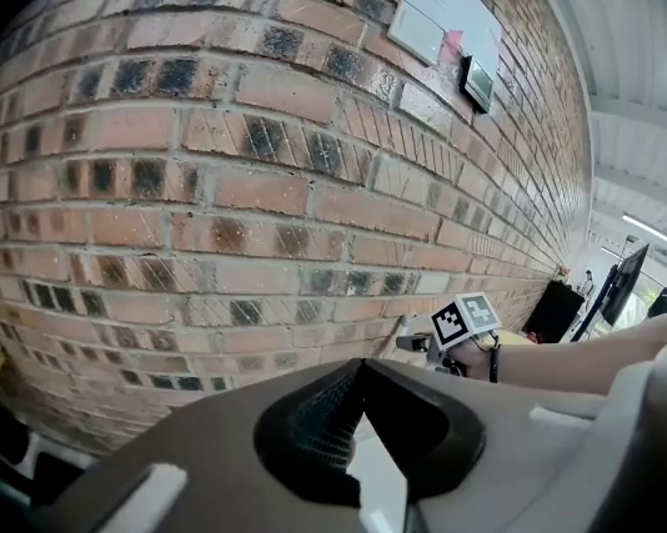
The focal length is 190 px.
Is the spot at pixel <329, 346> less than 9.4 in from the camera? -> no
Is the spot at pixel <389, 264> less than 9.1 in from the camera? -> no
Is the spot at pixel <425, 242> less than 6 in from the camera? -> no
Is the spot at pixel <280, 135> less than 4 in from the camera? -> no
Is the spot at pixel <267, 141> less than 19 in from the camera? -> yes
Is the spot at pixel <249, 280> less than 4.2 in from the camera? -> no
